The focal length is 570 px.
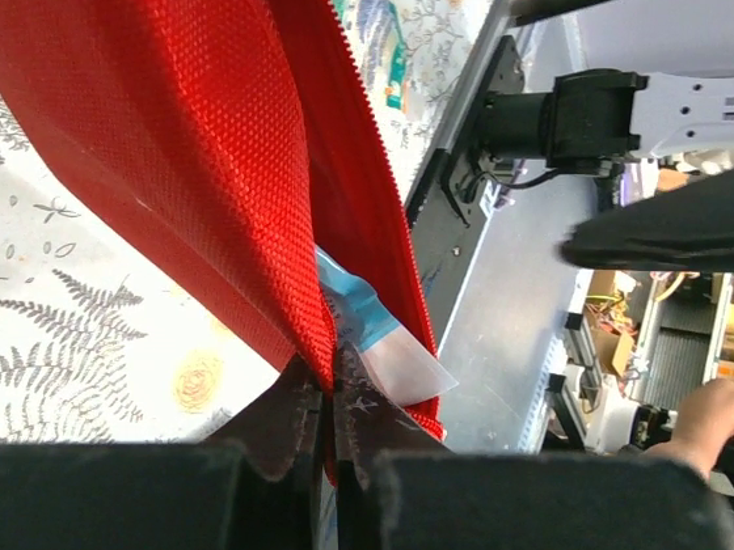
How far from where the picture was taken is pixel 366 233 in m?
0.140

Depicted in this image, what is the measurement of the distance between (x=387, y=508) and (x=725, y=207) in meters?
0.119

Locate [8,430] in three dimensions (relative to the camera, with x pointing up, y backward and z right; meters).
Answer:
(-0.068, -0.235, -0.157)

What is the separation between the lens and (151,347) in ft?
0.953

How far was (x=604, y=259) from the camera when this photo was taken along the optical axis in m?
0.120

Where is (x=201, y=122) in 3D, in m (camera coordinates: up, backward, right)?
(0.022, -0.081, -0.024)

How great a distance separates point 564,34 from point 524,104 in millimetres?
287

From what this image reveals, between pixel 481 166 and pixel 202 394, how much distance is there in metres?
0.367

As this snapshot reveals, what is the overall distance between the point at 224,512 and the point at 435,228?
500 millimetres

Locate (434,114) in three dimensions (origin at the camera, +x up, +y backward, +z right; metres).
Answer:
(0.142, -0.505, 0.059)

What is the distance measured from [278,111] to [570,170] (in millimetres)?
466

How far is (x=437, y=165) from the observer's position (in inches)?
20.31

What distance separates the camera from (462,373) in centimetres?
62.0

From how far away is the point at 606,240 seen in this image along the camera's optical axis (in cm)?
12.2

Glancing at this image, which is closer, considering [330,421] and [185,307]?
[330,421]

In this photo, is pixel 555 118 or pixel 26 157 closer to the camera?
pixel 26 157

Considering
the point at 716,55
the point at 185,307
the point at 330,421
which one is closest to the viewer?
the point at 330,421

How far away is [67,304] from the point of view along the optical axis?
0.250m

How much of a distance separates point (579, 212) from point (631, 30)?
0.877 feet

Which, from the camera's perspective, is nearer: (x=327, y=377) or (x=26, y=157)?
(x=327, y=377)

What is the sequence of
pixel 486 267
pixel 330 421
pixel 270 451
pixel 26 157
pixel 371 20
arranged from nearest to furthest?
pixel 270 451 < pixel 330 421 < pixel 26 157 < pixel 371 20 < pixel 486 267

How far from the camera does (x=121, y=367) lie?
277mm

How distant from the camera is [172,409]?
1.004ft
